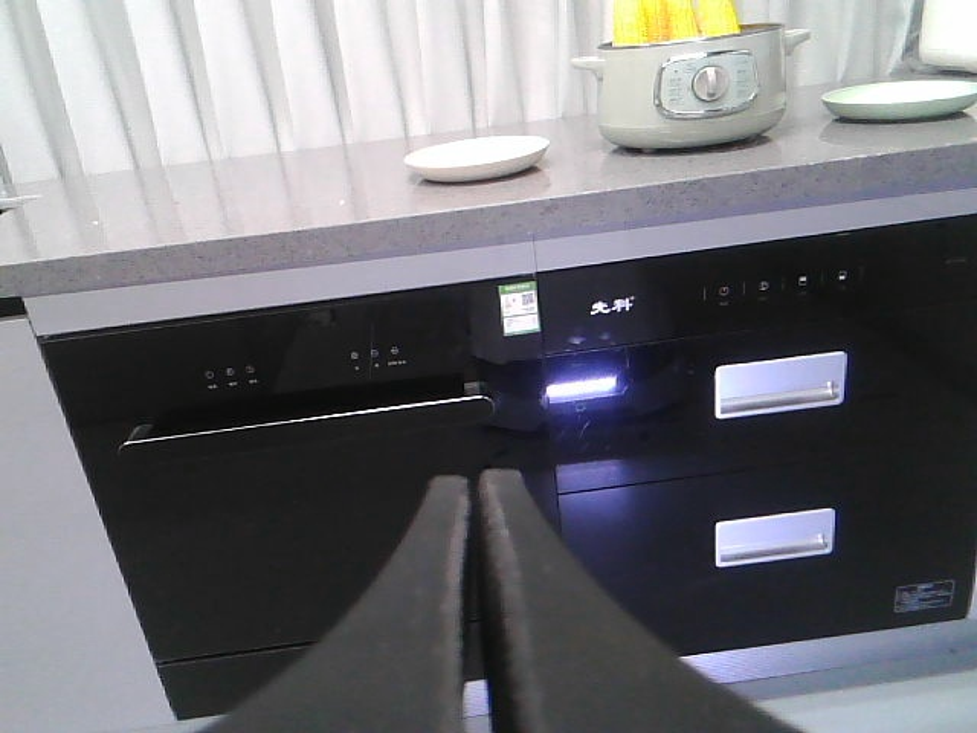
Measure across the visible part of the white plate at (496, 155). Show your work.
True size ~ 17.0 cm
Edges: (412, 168), (545, 149)
Apparent size = sqrt((545 - 412)**2 + (168 - 149)**2) = 134 px
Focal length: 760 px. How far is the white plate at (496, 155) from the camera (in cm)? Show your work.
Distance = focal length * true size / apparent size = 760 * 17.0 / 134 = 96.4 cm
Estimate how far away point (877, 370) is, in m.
0.96
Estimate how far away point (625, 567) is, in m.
1.07
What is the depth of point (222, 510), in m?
0.98
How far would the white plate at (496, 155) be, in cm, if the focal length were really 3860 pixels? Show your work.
Distance = focal length * true size / apparent size = 3860 * 17.0 / 134 = 489.7 cm
